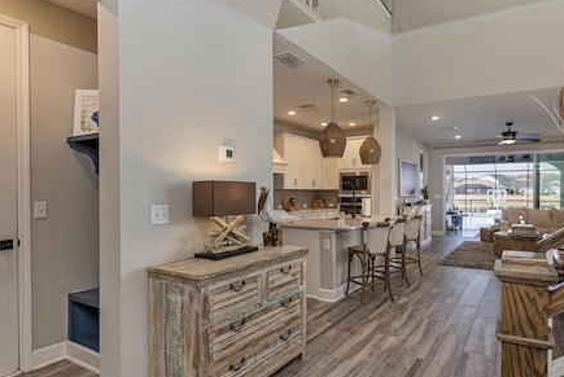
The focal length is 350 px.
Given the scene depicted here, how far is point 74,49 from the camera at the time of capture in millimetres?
3066

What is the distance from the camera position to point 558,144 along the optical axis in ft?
26.1

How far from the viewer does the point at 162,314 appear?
210 centimetres

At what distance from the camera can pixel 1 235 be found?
2.71 metres

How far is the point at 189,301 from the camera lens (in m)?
1.96

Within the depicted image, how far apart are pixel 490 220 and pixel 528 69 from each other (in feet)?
26.9

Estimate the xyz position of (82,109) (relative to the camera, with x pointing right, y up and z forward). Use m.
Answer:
(-1.56, 0.63, 3.03)

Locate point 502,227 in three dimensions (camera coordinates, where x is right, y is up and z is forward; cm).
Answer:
(493, -87, 706)

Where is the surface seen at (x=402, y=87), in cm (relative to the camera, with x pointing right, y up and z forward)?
(193, 160, 528)

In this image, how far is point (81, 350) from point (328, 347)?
192cm

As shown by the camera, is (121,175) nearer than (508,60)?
Yes

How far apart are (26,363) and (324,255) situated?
2791mm

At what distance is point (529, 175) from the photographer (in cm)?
864

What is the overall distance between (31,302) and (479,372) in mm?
3336

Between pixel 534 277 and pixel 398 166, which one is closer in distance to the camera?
pixel 534 277

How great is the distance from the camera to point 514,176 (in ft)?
30.3

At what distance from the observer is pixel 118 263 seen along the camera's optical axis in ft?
6.87

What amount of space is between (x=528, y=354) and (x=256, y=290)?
1585mm

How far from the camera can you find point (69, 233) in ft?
9.97

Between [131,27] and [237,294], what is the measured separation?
168 cm

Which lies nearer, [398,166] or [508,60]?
[508,60]

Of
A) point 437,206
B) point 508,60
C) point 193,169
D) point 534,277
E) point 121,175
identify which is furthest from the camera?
point 437,206

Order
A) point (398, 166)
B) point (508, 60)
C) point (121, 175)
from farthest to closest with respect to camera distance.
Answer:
1. point (398, 166)
2. point (508, 60)
3. point (121, 175)
